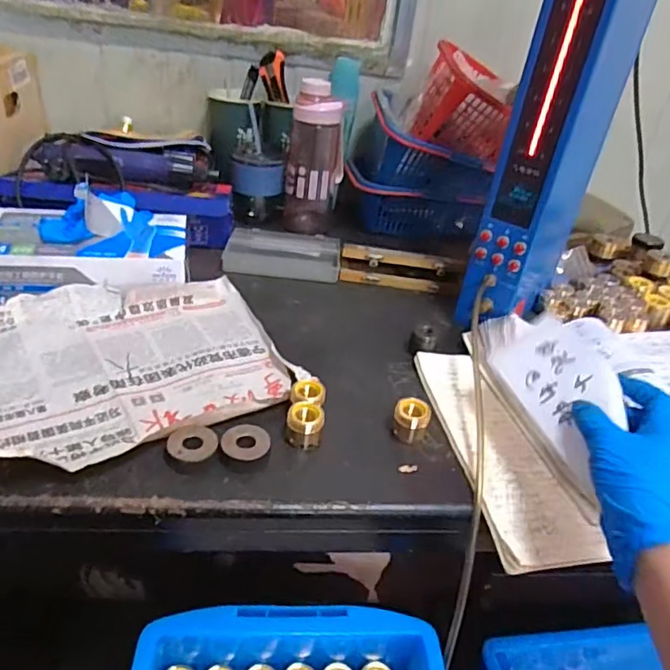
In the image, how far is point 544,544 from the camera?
1.389 feet

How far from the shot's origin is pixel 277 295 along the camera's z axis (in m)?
0.698

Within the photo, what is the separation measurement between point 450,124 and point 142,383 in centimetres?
54.0

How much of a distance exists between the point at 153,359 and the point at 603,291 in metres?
0.583

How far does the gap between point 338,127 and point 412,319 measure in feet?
1.023

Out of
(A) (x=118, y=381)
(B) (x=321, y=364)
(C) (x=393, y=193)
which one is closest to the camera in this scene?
(A) (x=118, y=381)

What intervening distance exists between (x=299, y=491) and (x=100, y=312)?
31.6 centimetres

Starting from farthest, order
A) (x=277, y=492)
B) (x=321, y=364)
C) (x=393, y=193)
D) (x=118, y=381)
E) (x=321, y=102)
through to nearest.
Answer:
1. (x=393, y=193)
2. (x=321, y=102)
3. (x=321, y=364)
4. (x=118, y=381)
5. (x=277, y=492)

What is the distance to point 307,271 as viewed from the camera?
742 mm

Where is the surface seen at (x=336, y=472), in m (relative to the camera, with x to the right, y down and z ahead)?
(0.001, 0.116, 0.466)

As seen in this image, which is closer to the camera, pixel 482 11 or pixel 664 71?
pixel 482 11

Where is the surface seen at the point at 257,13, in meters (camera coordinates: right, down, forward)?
(-0.352, -1.456, 2.515)

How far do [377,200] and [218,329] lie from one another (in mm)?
376

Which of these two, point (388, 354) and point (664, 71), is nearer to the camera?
point (388, 354)

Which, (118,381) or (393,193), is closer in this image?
(118,381)

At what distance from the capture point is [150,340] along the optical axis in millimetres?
577

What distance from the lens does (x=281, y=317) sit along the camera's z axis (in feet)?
2.149

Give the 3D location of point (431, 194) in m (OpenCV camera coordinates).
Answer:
(0.146, -0.214, 0.845)

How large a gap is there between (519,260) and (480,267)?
0.140ft

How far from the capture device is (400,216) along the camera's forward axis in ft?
2.844

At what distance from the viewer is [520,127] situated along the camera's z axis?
1.812ft

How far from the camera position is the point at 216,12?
8.155 ft

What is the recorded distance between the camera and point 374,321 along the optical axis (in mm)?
678
